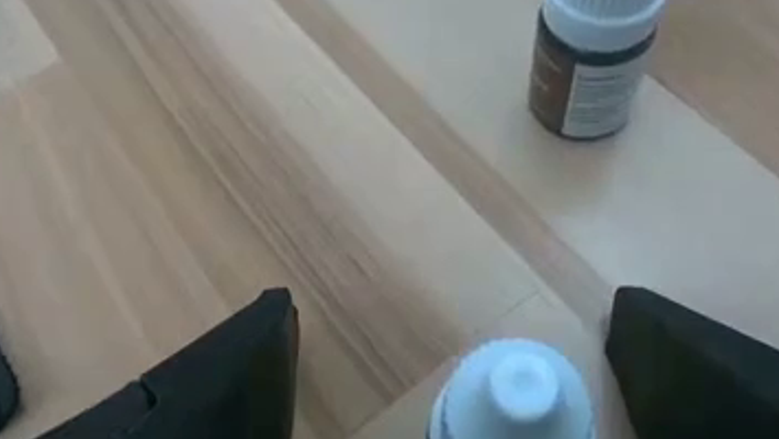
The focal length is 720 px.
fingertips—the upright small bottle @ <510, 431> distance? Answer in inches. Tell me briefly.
1.7 inches in a straight line.
